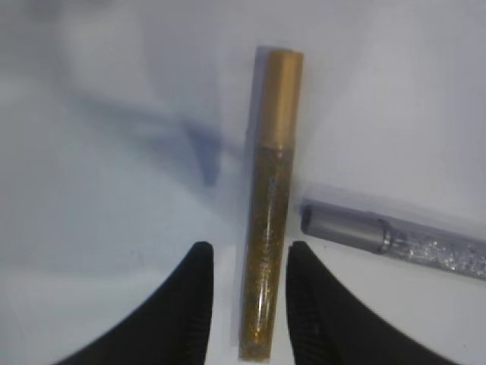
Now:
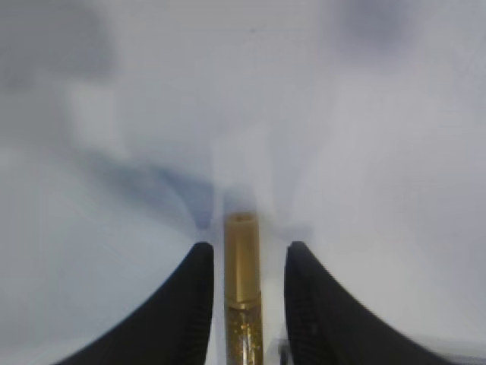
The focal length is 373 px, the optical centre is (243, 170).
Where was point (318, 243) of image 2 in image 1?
[359, 98]
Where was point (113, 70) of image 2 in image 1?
out of view
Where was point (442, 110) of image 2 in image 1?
out of view
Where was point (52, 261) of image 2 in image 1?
[88, 80]
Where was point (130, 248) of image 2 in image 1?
[169, 77]
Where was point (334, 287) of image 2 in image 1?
on the gripper
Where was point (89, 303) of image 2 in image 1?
[122, 131]
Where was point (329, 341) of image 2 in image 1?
on the gripper
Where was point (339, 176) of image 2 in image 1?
[394, 24]
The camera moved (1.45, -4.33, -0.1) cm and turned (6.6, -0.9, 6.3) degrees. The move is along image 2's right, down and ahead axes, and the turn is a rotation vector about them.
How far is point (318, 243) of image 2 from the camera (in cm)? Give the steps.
Match in image 1: (359, 98)
Lens distortion: small
Corrected for the turn = (359, 98) rotated by (-6.6, 0.9, -6.3) degrees = (357, 129)
Disparity in y = 129 - 243 = -114 px
Pixels from centre = 129 - 170 = -41 px
Depth = (focal length · move down - pixels from centre · move ahead) / disparity = (373 · (-4.33) - (-41) · (-0.1)) / (-114) = (-1615.09 - 4.1) / (-114) = -1619.19 / (-114) = 14.2 cm
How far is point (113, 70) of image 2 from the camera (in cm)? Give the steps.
Match in image 1: out of view, so can't triangulate
Estimated depth ≈ 12.5 cm
